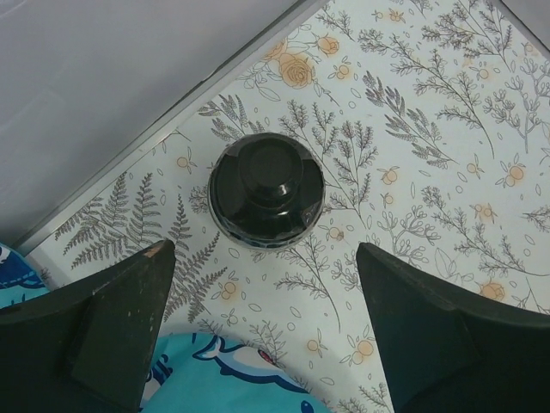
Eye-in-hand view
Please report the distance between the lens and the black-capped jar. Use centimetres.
About 13.1 cm
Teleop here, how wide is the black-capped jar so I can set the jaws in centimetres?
About 5.6 cm
